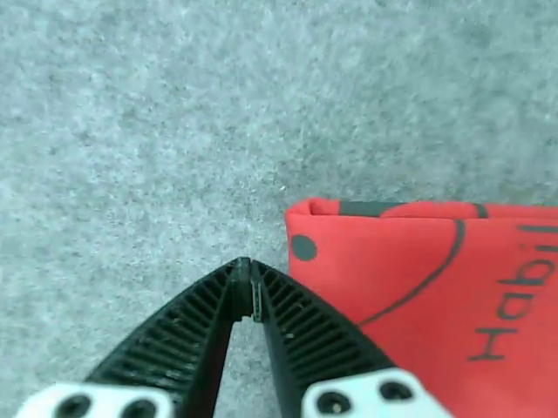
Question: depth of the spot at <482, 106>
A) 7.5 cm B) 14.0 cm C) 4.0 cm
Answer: B) 14.0 cm

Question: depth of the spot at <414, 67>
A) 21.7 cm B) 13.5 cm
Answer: B) 13.5 cm

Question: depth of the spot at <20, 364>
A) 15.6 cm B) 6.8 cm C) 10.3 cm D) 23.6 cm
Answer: A) 15.6 cm

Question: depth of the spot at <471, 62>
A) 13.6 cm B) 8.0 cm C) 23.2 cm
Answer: A) 13.6 cm

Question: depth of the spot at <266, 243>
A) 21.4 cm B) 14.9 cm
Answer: B) 14.9 cm

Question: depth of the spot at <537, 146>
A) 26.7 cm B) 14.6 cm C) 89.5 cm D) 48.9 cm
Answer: B) 14.6 cm

